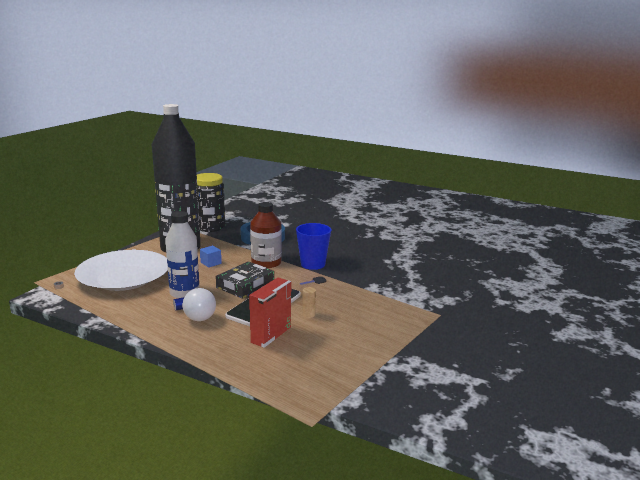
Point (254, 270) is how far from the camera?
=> About 1.18 meters.
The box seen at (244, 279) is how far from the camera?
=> About 1.14 meters.
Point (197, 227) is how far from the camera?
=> About 1.32 meters.
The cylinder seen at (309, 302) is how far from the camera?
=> About 1.05 meters.
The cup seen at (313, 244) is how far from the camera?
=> About 1.22 meters.
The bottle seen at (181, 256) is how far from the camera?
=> About 1.09 meters.
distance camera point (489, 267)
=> About 1.28 meters.
